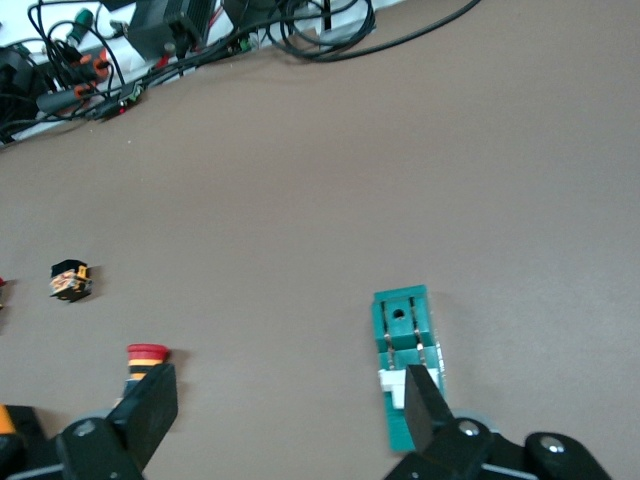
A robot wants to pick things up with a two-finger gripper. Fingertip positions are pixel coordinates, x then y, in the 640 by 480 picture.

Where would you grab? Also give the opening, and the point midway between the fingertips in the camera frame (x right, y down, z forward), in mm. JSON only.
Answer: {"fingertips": [[68, 318], [86, 250]], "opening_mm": 90, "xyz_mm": [-305, 48, 478]}

